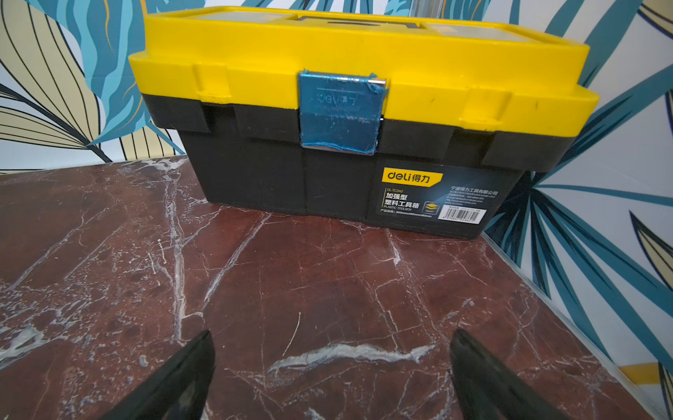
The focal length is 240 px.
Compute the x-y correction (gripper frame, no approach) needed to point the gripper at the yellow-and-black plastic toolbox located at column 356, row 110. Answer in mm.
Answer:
right: 19 millimeters, up: 68 millimeters
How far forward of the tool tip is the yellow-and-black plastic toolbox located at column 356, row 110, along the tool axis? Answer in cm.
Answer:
13.3 centimeters
